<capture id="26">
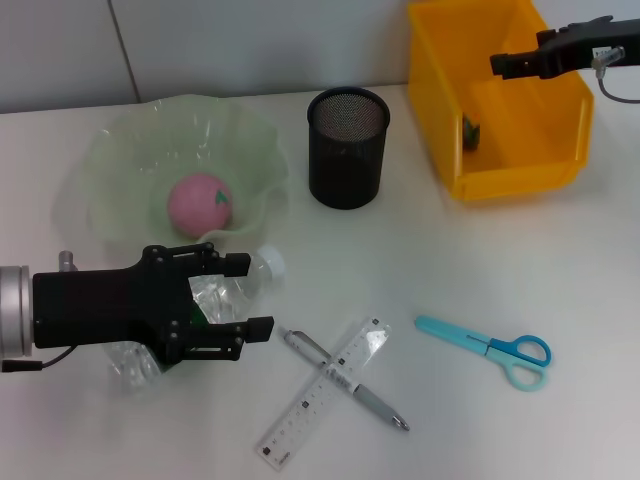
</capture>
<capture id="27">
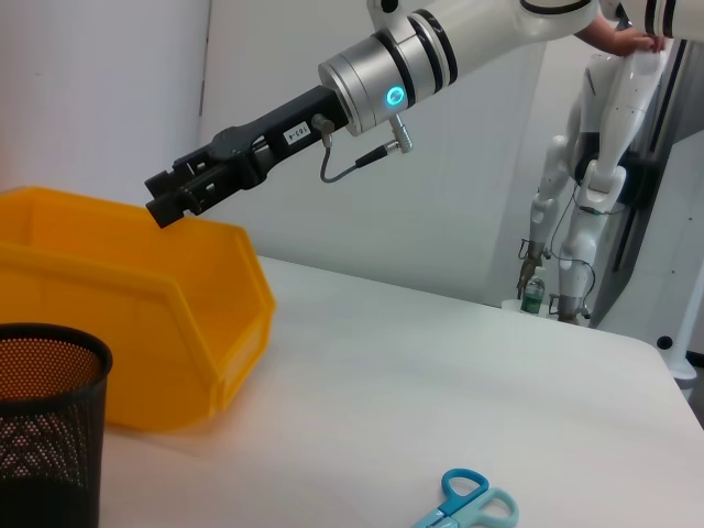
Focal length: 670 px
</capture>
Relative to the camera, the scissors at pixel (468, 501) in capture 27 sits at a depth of 429 mm.
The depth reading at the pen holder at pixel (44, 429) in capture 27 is 302 mm.
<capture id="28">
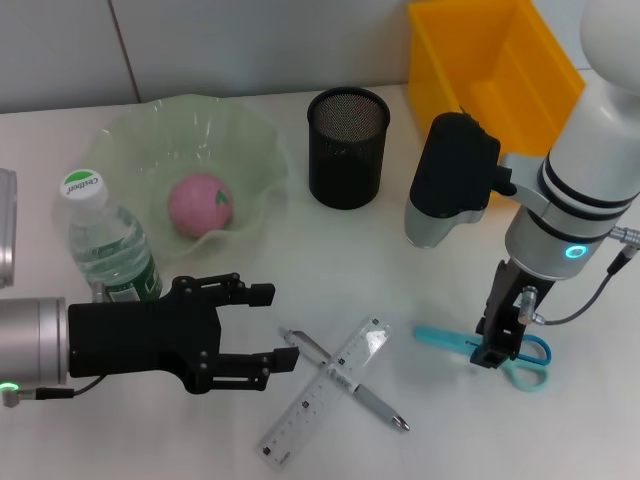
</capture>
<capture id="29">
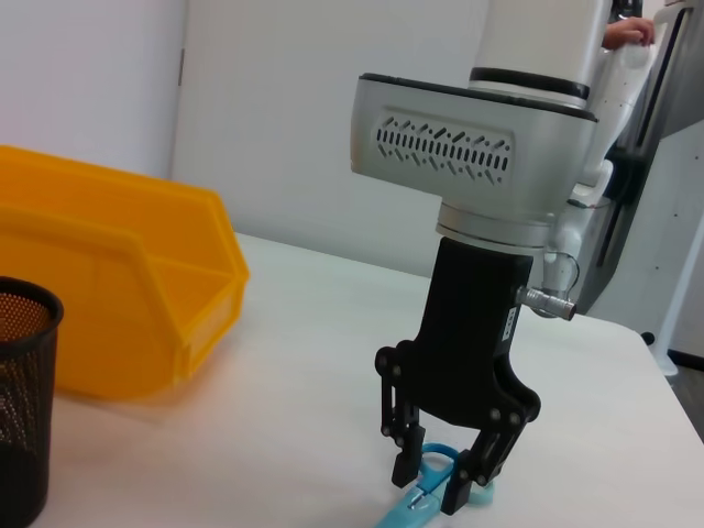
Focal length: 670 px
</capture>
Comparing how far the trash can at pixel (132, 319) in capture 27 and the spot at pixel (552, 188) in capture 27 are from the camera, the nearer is the trash can at pixel (132, 319) in capture 27.
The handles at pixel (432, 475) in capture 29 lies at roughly 403 mm from the camera.
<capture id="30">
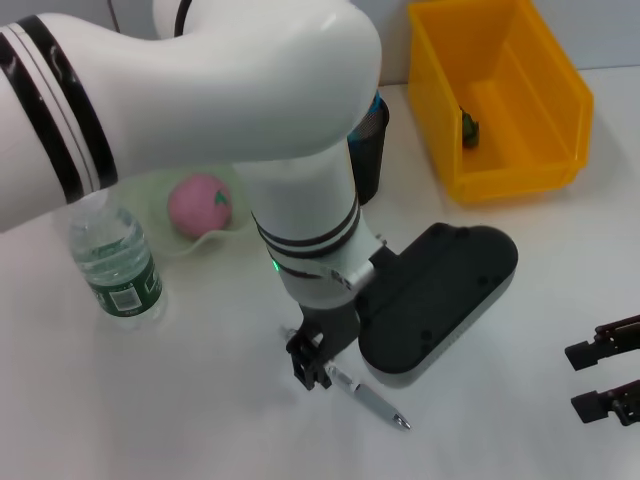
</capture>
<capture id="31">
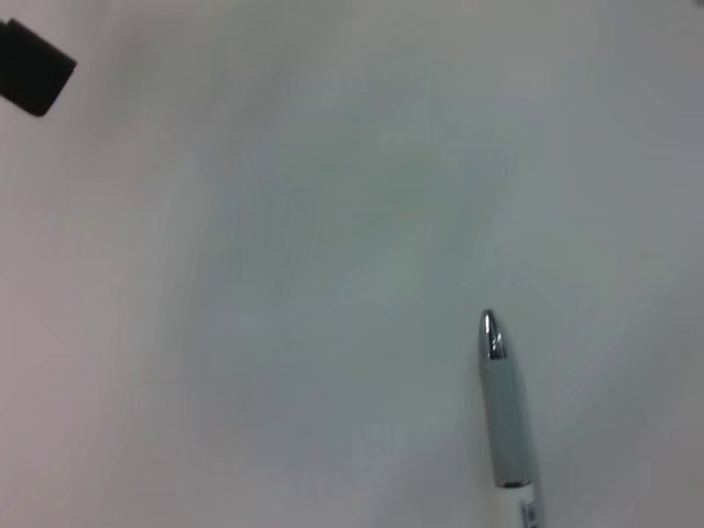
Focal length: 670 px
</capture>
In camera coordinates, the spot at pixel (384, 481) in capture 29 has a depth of 404 mm.
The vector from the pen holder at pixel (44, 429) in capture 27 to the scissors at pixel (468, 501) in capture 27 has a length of 259 mm.
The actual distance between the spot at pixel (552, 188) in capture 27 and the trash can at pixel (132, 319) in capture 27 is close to 1996 mm.
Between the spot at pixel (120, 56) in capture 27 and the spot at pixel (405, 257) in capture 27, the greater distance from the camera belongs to the spot at pixel (405, 257) in capture 27.
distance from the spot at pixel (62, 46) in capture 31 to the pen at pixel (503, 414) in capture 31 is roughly 214 mm
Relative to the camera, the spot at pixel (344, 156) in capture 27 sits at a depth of 816 mm.
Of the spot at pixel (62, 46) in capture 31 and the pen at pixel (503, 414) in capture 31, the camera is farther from the spot at pixel (62, 46) in capture 31.
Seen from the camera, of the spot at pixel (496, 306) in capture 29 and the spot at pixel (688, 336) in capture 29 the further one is the spot at pixel (688, 336) in capture 29.
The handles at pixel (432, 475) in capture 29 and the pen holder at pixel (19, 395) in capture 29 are 233 mm apart.
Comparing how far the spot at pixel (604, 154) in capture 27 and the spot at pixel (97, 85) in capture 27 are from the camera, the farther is the spot at pixel (604, 154) in capture 27.
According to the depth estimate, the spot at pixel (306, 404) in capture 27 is 525 mm from the camera.
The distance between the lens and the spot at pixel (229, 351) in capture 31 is 245 mm.
